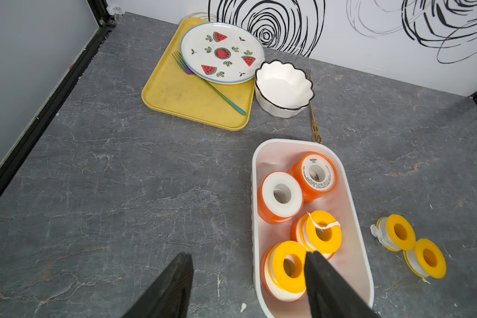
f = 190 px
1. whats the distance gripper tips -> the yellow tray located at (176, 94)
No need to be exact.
Approx. 15 in.
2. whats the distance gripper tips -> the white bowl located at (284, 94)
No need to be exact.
Approx. 17 in.
